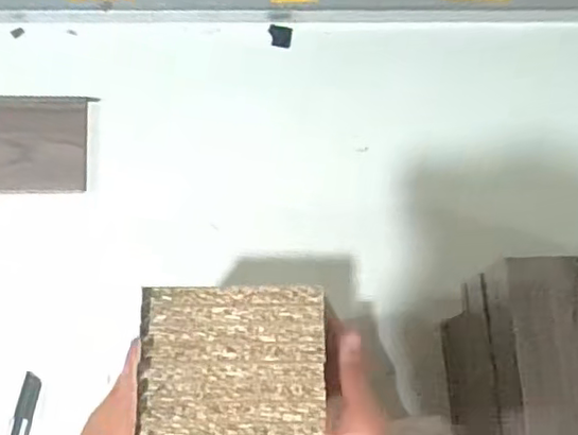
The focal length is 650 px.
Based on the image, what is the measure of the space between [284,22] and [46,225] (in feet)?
1.227

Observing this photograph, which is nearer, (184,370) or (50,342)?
(184,370)

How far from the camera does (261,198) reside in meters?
0.745

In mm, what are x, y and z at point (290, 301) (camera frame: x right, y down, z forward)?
(0, 54, 411)

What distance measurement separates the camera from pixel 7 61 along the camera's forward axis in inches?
30.25

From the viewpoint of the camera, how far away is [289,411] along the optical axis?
15.35 inches

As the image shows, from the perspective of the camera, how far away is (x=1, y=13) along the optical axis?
0.774m

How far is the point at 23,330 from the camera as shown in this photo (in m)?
0.670

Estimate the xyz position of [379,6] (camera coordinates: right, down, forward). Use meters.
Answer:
(0.106, -0.252, 0.820)

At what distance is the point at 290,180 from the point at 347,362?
1.001ft

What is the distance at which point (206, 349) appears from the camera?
0.395 meters

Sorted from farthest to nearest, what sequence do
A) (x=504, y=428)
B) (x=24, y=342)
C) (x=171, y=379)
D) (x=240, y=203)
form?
(x=240, y=203) → (x=24, y=342) → (x=504, y=428) → (x=171, y=379)

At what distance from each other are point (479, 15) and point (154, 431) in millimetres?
668

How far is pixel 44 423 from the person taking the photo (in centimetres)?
64.3

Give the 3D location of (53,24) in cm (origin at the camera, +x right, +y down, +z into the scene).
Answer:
(-28.2, -22.9, 77.6)

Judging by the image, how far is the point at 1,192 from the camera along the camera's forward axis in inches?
27.72

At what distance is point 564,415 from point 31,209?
564mm

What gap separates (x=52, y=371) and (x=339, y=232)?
0.348 meters

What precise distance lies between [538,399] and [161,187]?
0.442 m

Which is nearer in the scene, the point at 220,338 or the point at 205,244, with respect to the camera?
the point at 220,338

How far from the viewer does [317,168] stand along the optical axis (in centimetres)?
76.5

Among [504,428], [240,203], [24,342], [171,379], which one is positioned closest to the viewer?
[171,379]

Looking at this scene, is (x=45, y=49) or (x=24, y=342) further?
(x=45, y=49)
